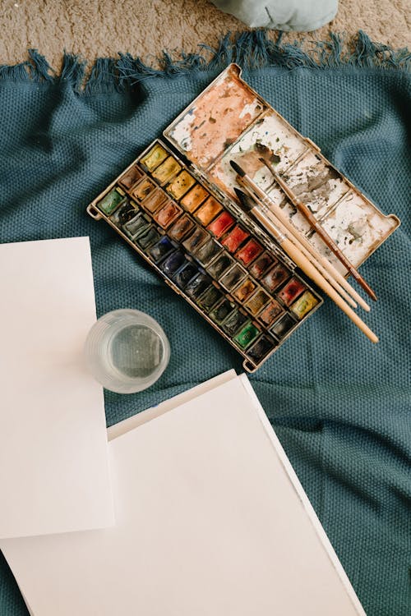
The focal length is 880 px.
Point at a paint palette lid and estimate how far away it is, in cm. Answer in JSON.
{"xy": [291, 158], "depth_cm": 88.3}
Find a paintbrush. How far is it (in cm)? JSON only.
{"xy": [302, 261], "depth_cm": 84.5}
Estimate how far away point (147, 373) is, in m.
0.84
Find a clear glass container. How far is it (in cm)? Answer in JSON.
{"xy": [126, 351], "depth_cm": 84.0}
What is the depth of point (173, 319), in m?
0.88
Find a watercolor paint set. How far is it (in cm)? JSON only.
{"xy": [220, 229], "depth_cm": 86.5}
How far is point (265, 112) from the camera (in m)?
0.88
